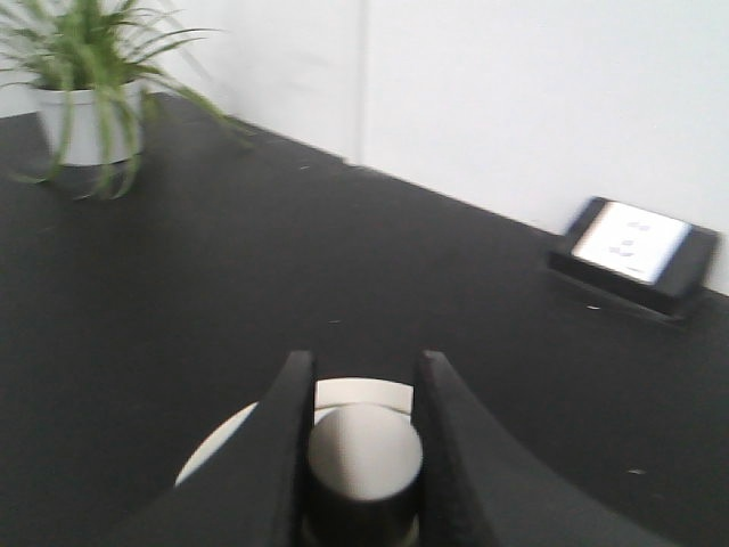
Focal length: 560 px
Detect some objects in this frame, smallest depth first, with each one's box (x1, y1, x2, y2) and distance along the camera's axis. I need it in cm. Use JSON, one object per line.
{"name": "white plate", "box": [175, 377, 412, 485], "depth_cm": 16.2}
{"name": "black box", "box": [548, 197, 719, 317], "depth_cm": 58.6}
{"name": "potted spider plant", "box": [0, 0, 229, 198], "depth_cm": 87.2}

